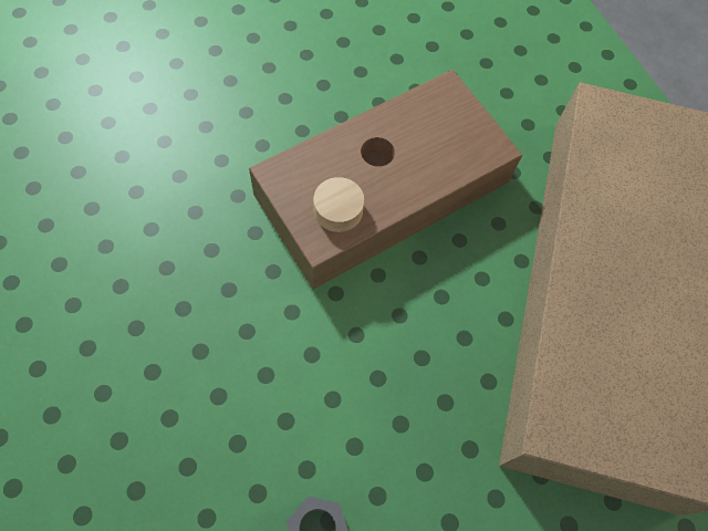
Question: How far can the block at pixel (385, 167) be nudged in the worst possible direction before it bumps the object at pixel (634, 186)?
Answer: roughly 0.9 in

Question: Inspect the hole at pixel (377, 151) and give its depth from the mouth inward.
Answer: roughly 0.5 in

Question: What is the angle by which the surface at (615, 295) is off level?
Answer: roughly 0 deg

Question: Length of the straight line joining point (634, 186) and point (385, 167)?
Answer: roughly 5.2 in

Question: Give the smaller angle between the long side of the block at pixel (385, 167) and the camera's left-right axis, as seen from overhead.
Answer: roughly 32 deg

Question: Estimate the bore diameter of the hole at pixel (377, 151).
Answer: roughly 0.7 in

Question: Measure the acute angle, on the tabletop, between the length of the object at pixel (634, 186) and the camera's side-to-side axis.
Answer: roughly 75 deg

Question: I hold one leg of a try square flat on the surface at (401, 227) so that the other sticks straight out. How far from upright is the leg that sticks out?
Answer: roughly 89 deg

